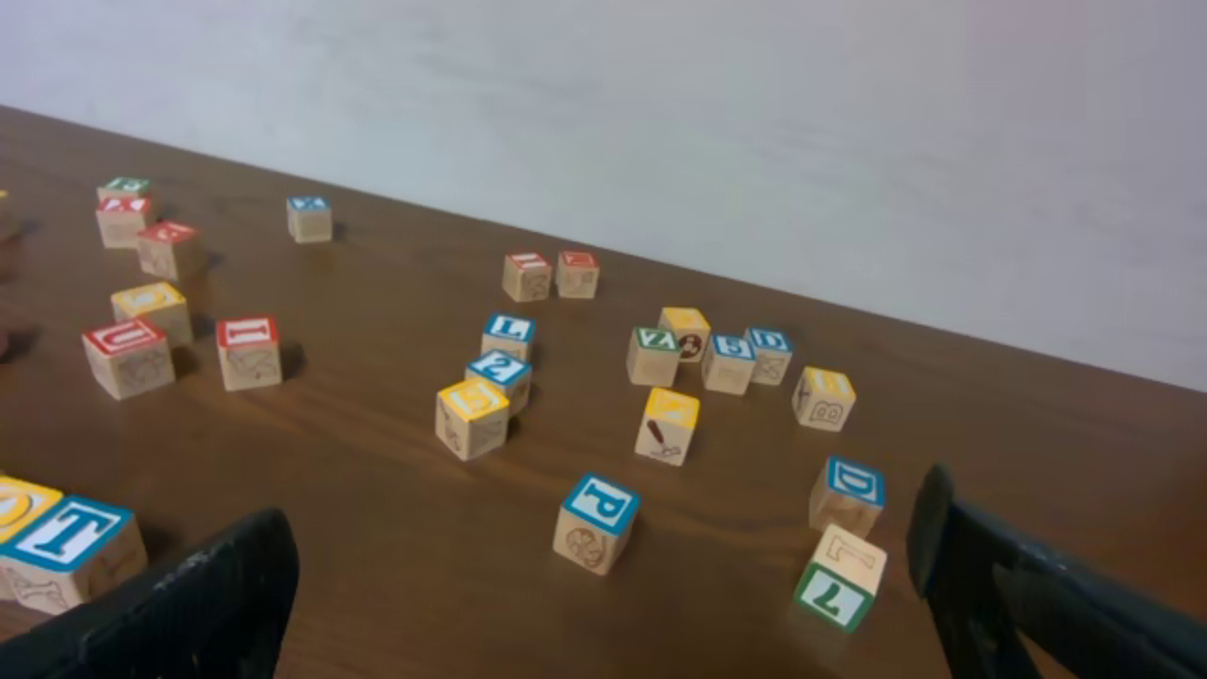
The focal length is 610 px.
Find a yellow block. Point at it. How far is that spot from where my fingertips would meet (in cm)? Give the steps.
Where the fingertips would meet: at (596, 561), depth ≈ 9.5 cm
Yellow block: at (672, 406), depth ≈ 36.4 cm
Ahead = object depth − fingertip depth = 36.4 − 9.5 = 26.9 cm
Right of the fingertips ≈ 4.5 cm
Down from the fingertips ≈ 0.6 cm
Distance = √(ahead² + right² + down²) = √(26.9² + 4.5² + 0.6²) = 27.3 cm
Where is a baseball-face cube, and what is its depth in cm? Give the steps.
Location: (472, 404)
Edges: (472, 380), (472, 457)
Size in the image = 457 − 380 = 77 px
Real size ≈ 4.3 cm
Depth = focal length × real size / size in the image = 610 × 4.3 / 77 = 34.1 cm
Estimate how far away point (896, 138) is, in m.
0.53
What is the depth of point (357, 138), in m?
0.62
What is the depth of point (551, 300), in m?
0.51
